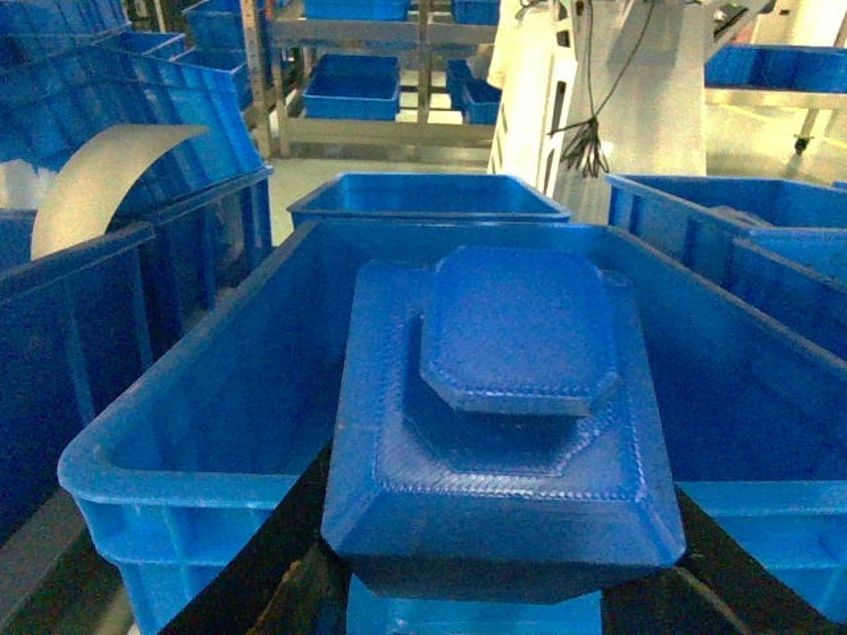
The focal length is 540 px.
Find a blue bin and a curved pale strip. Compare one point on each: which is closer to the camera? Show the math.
Blue bin: pixel (387, 197), depth ≈ 96.1 cm
Curved pale strip: pixel (93, 184), depth ≈ 47.6 cm
Depths: 47.6 < 96.1
Answer: curved pale strip
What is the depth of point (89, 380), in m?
0.429
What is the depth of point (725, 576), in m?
0.062
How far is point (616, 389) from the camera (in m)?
0.062
